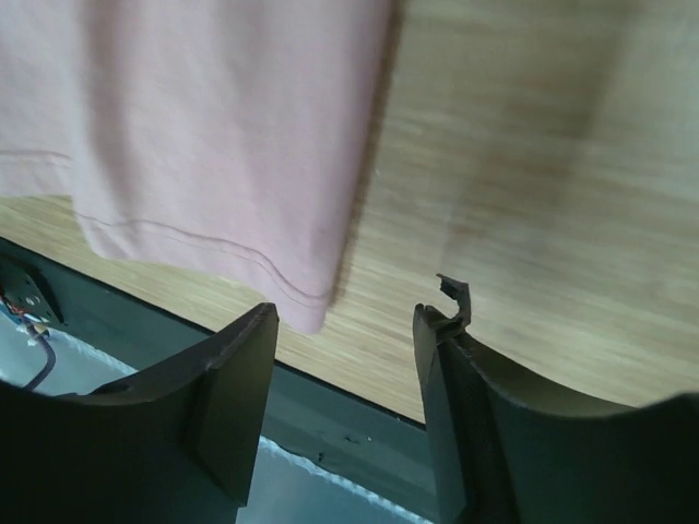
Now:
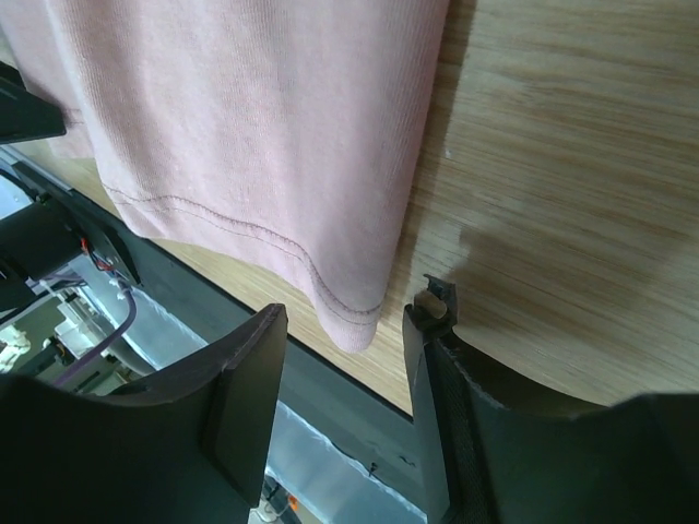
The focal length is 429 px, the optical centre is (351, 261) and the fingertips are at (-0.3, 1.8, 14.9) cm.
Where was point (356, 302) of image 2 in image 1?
[315, 290]
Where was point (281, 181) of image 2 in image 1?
[248, 201]
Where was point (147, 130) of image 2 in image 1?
[129, 165]
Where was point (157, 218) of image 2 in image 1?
[126, 241]
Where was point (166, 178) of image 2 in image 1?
[140, 205]
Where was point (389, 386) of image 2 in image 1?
[332, 369]
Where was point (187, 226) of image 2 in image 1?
[153, 246]
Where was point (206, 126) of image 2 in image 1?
[187, 160]
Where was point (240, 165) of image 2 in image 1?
[214, 190]
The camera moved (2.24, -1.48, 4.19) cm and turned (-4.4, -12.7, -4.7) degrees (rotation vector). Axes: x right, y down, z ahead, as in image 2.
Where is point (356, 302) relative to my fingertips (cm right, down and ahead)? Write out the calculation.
Match in image 1: (315, 290)
Lens distortion: small
Corrected for the turn = (315, 290) rotated by (4.4, 12.7, 4.7) degrees = (410, 258)
Shift in x = 410 - 356 = 54 px
Pixels from centre = 410 - 351 = 59 px
Depth = (focal length · move right - pixels from centre · move ahead) / shift = (429 · 2.24 - 59 · 4.19) / 54 = (960.96 - 247.21) / 54 = 713.75 / 54 = 13.2 cm
Right of the camera = (x - centre x) · depth / focal length = (356 - 351) · 13.2 / 429 = 0.2 cm
Down from the camera = (y - centre y) · depth / focal length = (302 - 261) · 13.2 / 429 = 1.3 cm
Offset = (right, down, depth) - fingertips = (0.2, 1.3, 13.2) - (-0.3, 1.8, 14.9) = (0.5, -0.5, -1.7) cm
Would closing now pinch that exact spot? maybe
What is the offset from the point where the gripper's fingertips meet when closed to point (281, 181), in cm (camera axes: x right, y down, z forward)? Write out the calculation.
Match in image 1: (248, 201)
Lens distortion: small
Corrected for the turn = (248, 201) rotated by (4.4, 12.7, 4.7) degrees = (351, 165)
Shift in x = 351 - 281 = 70 px
Pixels from centre = 351 - 351 = 0 px
Depth = (focal length · move right - pixels from centre · move ahead) / shift = (429 · 2.24 - 0 · 4.19) / 70 = (960.96 - 0) / 70 = 960.96 / 70 = 13.7 cm
Right of the camera = (x - centre x) · depth / focal length = (281 - 351) · 13.7 / 429 = -2.2 cm
Down from the camera = (y - centre y) · depth / focal length = (181 - 261) · 13.7 / 429 = -2.6 cm
Offset = (right, down, depth) - fingertips = (-2.2, -2.6, 13.7) - (-0.3, 1.8, 14.9) = (-1.9, -4.4, -1.2) cm
Would closing now pinch that exact spot? no
